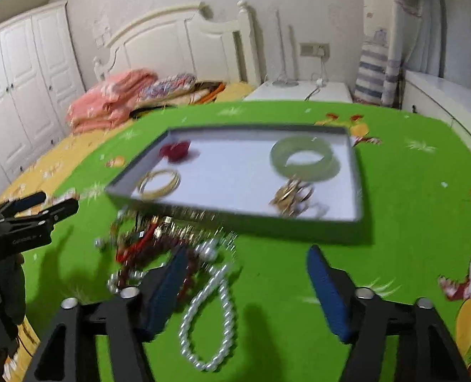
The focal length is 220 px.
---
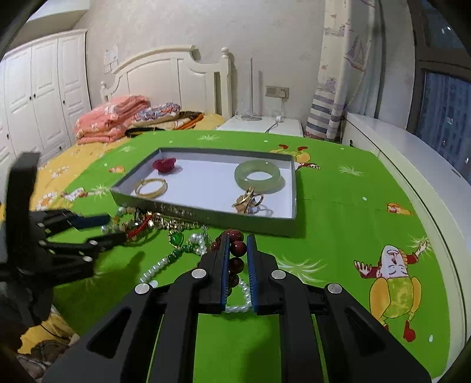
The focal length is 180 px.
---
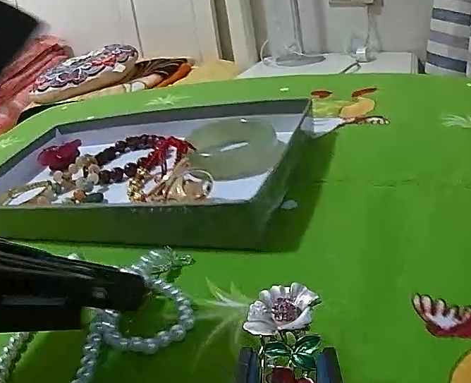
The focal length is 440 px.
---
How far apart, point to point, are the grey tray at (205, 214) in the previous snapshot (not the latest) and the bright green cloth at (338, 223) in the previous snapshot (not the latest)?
~182 millimetres
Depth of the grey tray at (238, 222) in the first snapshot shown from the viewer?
The depth is 190 millimetres.
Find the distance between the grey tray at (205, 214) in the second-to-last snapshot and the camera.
Somewhere near 222 millimetres.
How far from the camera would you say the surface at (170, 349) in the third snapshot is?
The surface at (170, 349) in the third snapshot sits about 188 millimetres away.
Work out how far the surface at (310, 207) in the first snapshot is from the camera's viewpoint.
It's roughly 207 millimetres from the lens.
